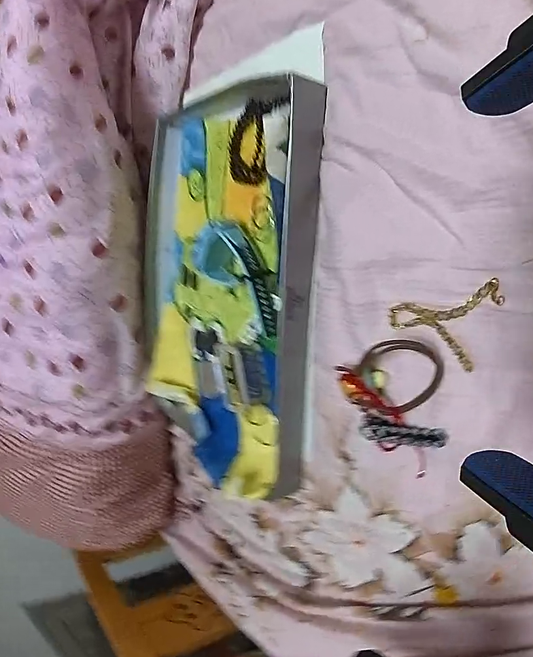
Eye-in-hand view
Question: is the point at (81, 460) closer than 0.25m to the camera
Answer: No

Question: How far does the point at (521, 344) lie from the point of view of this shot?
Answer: 0.172m

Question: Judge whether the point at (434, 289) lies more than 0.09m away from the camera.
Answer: Yes

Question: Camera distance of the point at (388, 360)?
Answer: 0.245m

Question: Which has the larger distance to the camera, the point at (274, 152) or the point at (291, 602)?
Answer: The point at (291, 602)

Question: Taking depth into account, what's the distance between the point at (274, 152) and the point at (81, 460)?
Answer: 0.460m

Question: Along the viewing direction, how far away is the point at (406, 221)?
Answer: 0.218m

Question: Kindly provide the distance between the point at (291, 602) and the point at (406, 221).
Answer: 0.387m

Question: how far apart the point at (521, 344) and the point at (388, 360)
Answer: 0.089m

